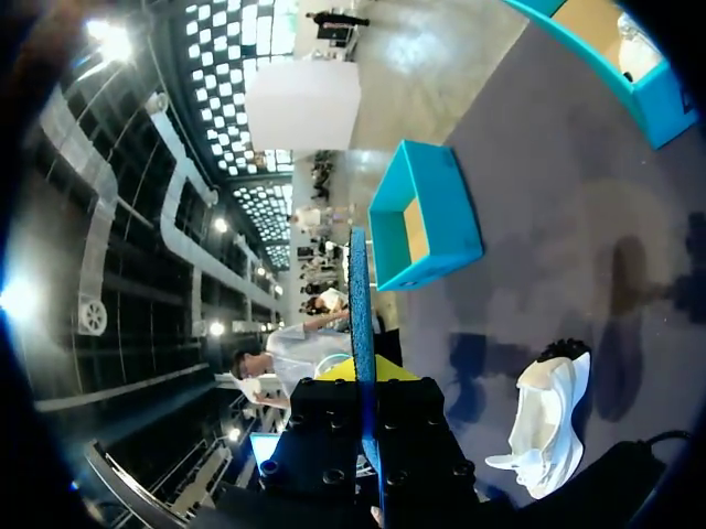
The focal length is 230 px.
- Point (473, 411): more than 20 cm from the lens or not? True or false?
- true
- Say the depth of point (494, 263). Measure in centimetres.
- 42 cm, roughly.
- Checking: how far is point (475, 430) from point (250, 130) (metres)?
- Around 6.76 m.
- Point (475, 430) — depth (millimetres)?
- Point (475, 430) sits about 442 mm away.
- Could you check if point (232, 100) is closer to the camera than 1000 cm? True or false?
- true
